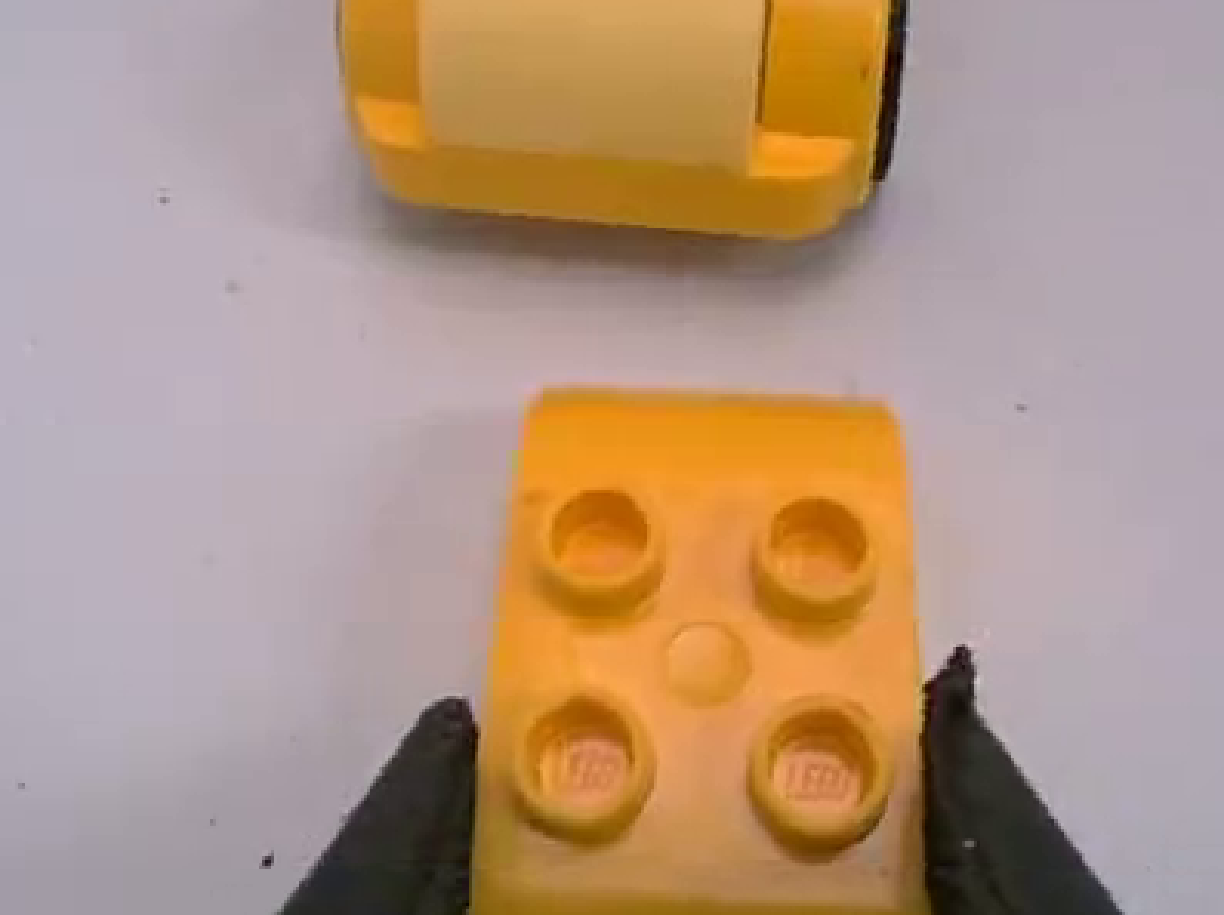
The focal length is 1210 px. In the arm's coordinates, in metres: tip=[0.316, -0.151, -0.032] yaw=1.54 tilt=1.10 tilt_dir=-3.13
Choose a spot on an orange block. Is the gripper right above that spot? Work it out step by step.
Orange block: pixel (710, 562)
Spot straight below the gripper: (698, 774)
Offset right in the picture ≈ 0.003 m
Offset up in the picture ≈ 0.012 m
Picture right, in the arm's axes = (cos(yaw), sin(yaw)) = (cos(1.54), sin(1.54)) = (0.031, 1.000)
Picture up, in the arm's axes = (-sin(yaw), cos(yaw)) = (-1.000, 0.031)
Move = offset right · picture right + offset up · picture up = 0.003 · (0.031, 1.000) + 0.012 · (-1.000, 0.031) = (-0.012, 0.003) m
Target = tip + move = (0.316, -0.151) + (-0.012, 0.003) = (0.304, -0.148) m
Length of the move = √((-0.012)² + 0.003²) = 0.012 m
Lined up (within 0.02 m)? 0.012 < 0.02, so yes
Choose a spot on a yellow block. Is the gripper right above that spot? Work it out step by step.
Yellow block: pixel (710, 654)
Spot straight below the gripper: (698, 774)
Offset right in the picture ≈ 0.002 m
Offset up in the picture ≈ 0.005 m
Picture right, in the arm's axes = (cos(yaw), sin(yaw)) = (cos(1.54), sin(1.54)) = (0.031, 1.000)
Picture up, in the arm's axes = (-sin(yaw), cos(yaw)) = (-1.000, 0.031)
Move = offset right · picture right + offset up · picture up = 0.002 · (0.031, 1.000) + 0.005 · (-1.000, 0.031) = (-0.005, 0.002) m
Target = tip + move = (0.316, -0.151) + (-0.005, 0.002) = (0.311, -0.149) m
Length of the move = √((-0.005)² + 0.002²) = 0.005 m
Lined up (within 0.02 m)? 0.005 < 0.02, so yes
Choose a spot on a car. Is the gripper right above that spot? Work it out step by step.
Car: pixel (596, 4)
Spot straight below the gripper: (698, 774)
Offset right in the picture ≈ -0.006 m
Offset up in the picture ≈ 0.060 m
Picture right, in the arm's axes = (cos(yaw), sin(yaw)) = (cos(1.54), sin(1.54)) = (0.031, 1.000)
Picture up, in the arm's axes = (-sin(yaw), cos(yaw)) = (-1.000, 0.031)
Move = offset right · picture right + offset up · picture up = -0.006 · (0.031, 1.000) + 0.060 · (-1.000, 0.031) = (-0.060, -0.004) m
Target = tip + move = (0.316, -0.151) + (-0.060, -0.004) = (0.256, -0.155) m
Length of the move = √((-0.060)² + (-0.004)²) = 0.060 m
Lined up (within 0.02 m)? 0.060 ≥ 0.02, so no
